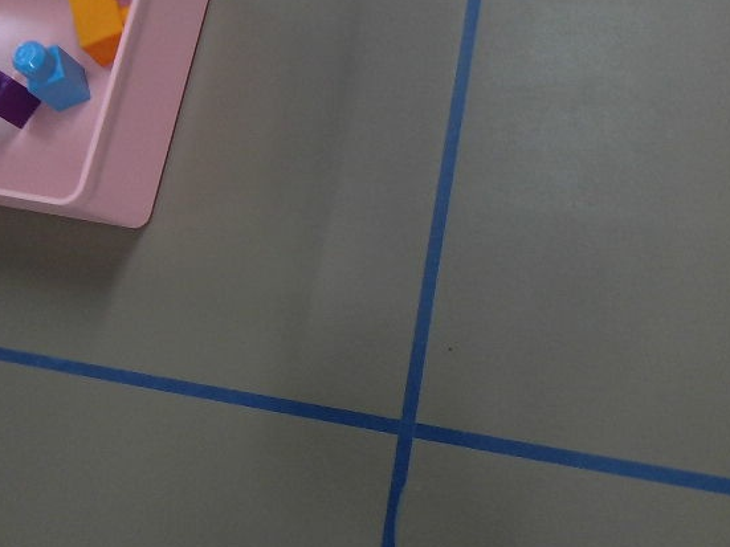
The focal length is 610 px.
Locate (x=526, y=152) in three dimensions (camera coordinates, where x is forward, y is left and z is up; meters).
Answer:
(0.436, -0.115, 0.086)

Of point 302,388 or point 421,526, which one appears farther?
point 302,388

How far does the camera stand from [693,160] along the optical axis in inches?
16.49

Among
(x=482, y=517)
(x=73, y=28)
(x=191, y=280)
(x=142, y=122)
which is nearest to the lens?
(x=482, y=517)

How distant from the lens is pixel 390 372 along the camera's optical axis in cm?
42.3

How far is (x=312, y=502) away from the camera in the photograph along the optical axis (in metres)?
0.415

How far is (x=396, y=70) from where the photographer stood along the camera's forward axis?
0.462 meters

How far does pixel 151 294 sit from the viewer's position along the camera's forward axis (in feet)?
1.502

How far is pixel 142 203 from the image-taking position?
452mm

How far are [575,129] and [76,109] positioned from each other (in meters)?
0.392

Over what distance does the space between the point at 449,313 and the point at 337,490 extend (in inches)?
5.56

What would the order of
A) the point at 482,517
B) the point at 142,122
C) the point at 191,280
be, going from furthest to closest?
the point at 191,280, the point at 142,122, the point at 482,517

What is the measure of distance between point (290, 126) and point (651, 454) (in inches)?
13.20

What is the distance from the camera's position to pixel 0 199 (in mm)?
413

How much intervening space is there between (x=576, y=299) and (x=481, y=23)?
0.715 feet

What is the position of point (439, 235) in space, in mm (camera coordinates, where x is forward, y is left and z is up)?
(435, -52, 27)

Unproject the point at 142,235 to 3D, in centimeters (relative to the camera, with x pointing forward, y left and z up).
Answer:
(46.8, 17.2, 3.0)

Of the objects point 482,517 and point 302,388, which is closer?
point 482,517

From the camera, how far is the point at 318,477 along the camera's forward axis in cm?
41.7

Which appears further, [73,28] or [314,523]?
[73,28]

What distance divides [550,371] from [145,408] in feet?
0.936

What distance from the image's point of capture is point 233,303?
1.468 feet

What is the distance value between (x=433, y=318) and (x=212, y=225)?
0.590 feet
